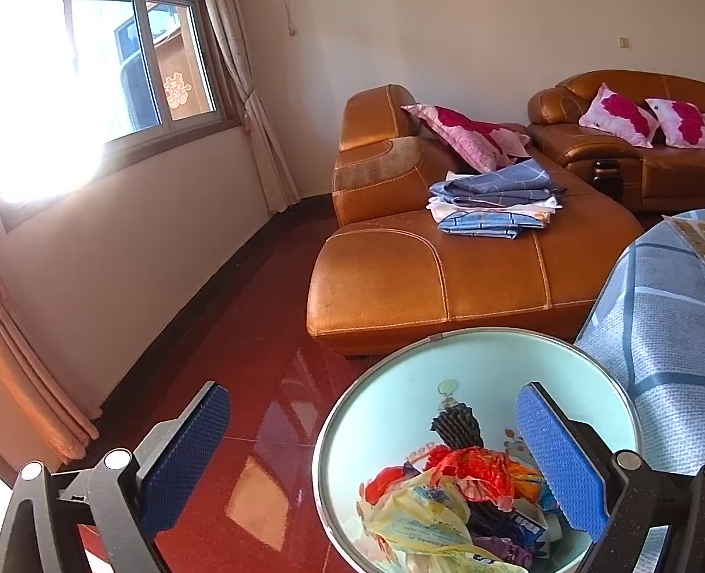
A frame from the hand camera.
Say whether the surface at (153, 145) is located less than 1 m from the camera that shot this. Return a boolean.
=> False
Please tell me the depth of the surface at (484, 45) as seen from the camera.
=> 1.95 m
Depth difference? the surface at (323, 123) vs. the surface at (627, 140).
=> 1.04 m
